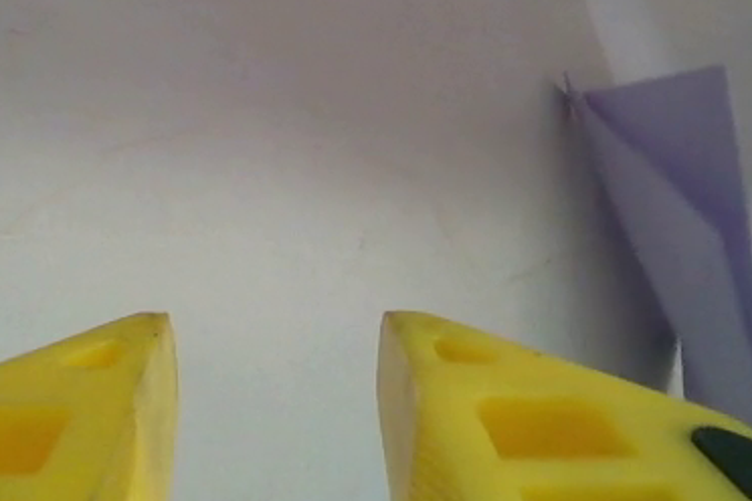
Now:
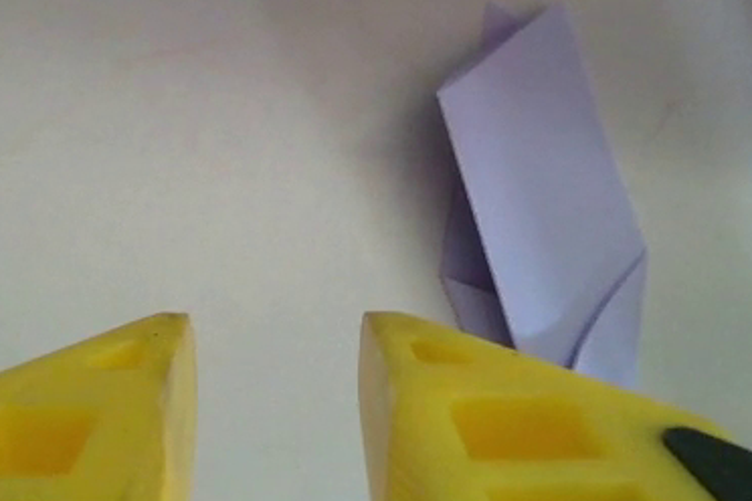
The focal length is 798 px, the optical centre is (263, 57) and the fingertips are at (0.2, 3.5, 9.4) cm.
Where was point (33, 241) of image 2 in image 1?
[36, 308]
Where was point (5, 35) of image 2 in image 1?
[6, 127]
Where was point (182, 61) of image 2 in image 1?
[174, 145]
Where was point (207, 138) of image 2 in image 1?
[205, 211]
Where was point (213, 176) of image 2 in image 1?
[208, 246]
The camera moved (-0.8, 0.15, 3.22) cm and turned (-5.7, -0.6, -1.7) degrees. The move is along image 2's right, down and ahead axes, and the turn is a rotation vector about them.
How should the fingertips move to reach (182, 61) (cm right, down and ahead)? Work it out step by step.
Match in image 1: (174, 145)
Lens distortion: small
Corrected for the turn = (174, 145) rotated by (5.7, 0.6, 1.7) degrees = (182, 63)
Shift in y = 63 − 61 = 2 px, too small to triangulate
Estimated depth ≈ 21.5 cm
Right of the camera = (x − centre x) × depth ÷ focal length = (182 − 263) × 21.5 ÷ 798 = -2.2 cm
Down from the camera = (y − centre y) × depth ÷ focal length = (61 − 57) × 21.5 ÷ 798 = 0.1 cm
Offset = (right, down, depth) − fingertips = (-2.2, 0.1, 21.5) − (0.2, 3.5, 9.4) = (-2.4, -3.4, 12.1) cm
Would the fingertips close on that exact spot? no
